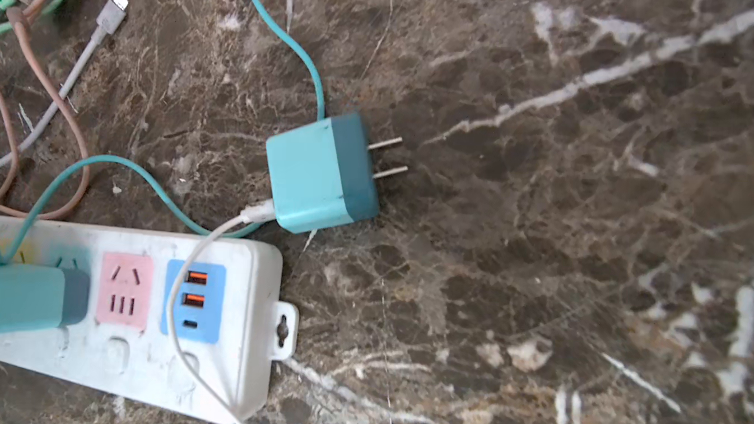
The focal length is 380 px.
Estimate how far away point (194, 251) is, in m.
0.176
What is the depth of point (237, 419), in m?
0.167
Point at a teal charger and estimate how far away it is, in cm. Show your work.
Pixel: (319, 155)
Edge pixels: (271, 183), (371, 164)
Apparent size = √((371 − 271)² + (183 − 164)²) = 102 px
Actual size ≈ 4.5 cm
Distance = focal length × actual size ÷ apparent size = 380 × 4.5 ÷ 102 = 16.8 cm
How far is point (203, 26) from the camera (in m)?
0.223
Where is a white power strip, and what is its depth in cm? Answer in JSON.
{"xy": [237, 327], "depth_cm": 16.7}
